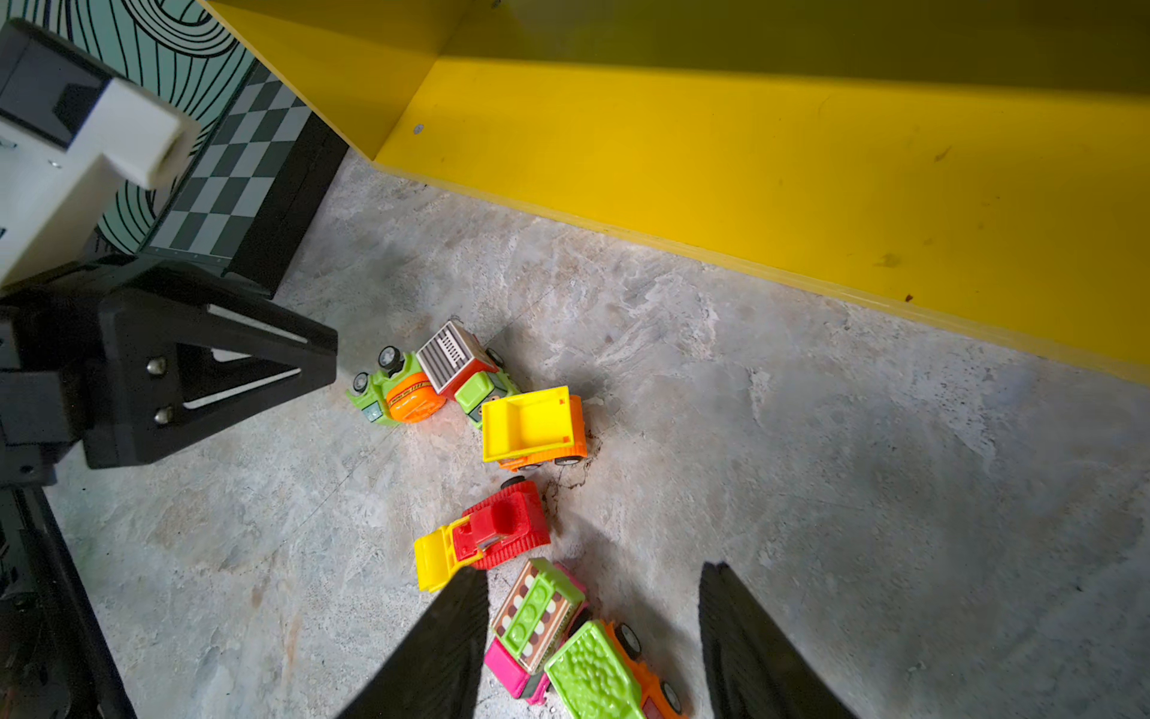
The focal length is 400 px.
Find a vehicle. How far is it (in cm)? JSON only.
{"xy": [501, 528], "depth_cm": 17.2}
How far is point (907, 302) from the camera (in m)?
0.163
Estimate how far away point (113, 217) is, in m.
0.464
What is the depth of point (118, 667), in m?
0.265
